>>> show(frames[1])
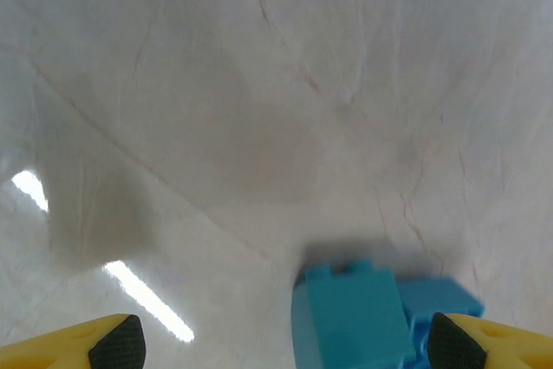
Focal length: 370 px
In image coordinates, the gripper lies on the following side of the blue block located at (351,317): left.
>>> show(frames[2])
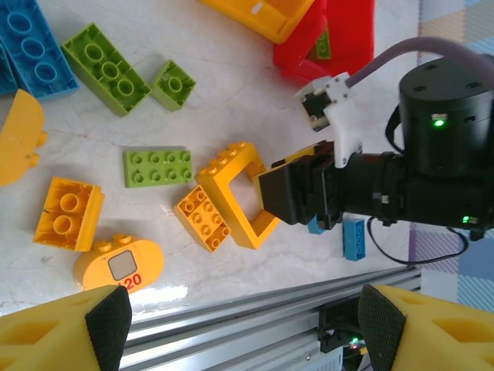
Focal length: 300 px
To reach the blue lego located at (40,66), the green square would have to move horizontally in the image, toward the left.
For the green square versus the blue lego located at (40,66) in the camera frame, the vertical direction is down.
